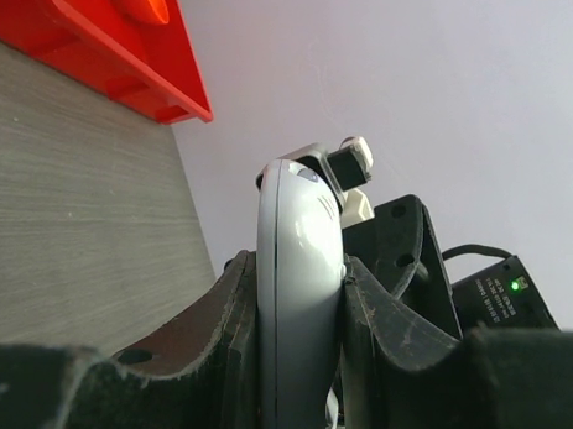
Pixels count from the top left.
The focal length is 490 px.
1. I need to know which of the spot at (146, 172) and the spot at (532, 307) is farther from the camera.
The spot at (146, 172)
2. I need to know which of the spot at (390, 83) and the spot at (32, 47) is farther from the camera.
The spot at (390, 83)
3. I need to know which of the spot at (465, 184) and the spot at (52, 10) is farther from the camera.
The spot at (465, 184)
